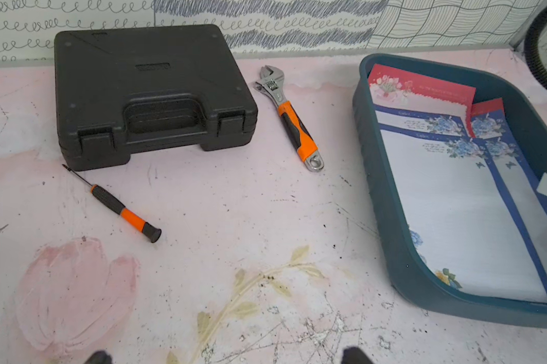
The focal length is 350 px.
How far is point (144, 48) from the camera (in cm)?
45.5
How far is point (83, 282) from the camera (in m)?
0.333
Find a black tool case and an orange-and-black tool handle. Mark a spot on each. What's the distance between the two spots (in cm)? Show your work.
Black tool case: pixel (149, 86), depth ≈ 41.3 cm
Orange-and-black tool handle: pixel (98, 190), depth ≈ 38.2 cm
Difference in the image plane ≈ 12.6 cm
Depth difference = 41.3 - 38.2 = 3.1 cm
Distance = √(difference in the image plane² + depth difference²) = √(12.6² + 3.1²) = 13.0 cm
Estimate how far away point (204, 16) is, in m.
0.547
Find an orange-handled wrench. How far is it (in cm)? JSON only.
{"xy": [272, 77], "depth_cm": 53.9}
